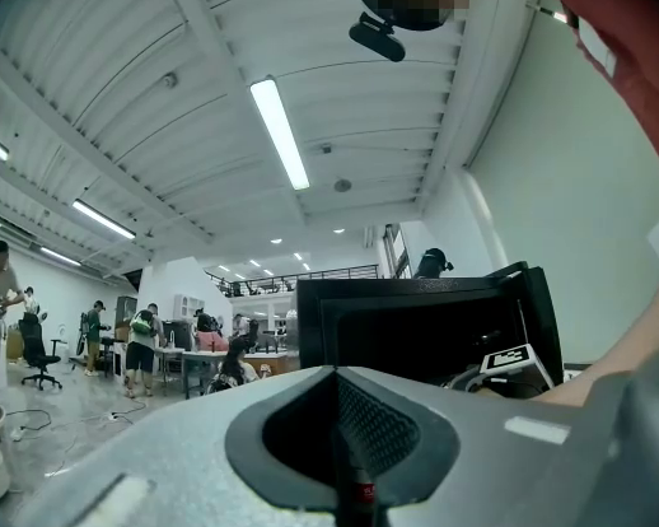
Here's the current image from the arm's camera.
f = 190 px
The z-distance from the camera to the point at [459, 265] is 2.06 m.
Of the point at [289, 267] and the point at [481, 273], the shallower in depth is the point at [481, 273].
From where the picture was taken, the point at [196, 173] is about 2.08 m away.
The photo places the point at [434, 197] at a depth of 2.51 m.
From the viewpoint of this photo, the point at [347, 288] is 0.19 m away.
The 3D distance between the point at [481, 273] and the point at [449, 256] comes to 0.68 m.
